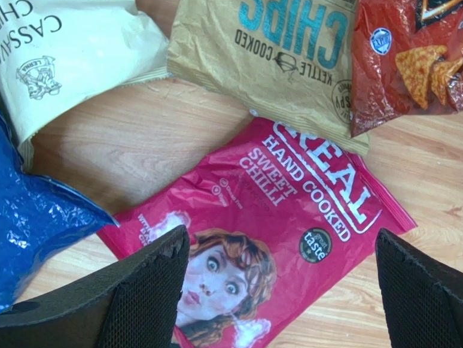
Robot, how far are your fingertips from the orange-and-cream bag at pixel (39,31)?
It measures 24.1 cm.

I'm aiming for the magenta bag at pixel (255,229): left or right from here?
Left, no doubt.

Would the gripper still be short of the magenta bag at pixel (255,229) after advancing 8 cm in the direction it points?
yes

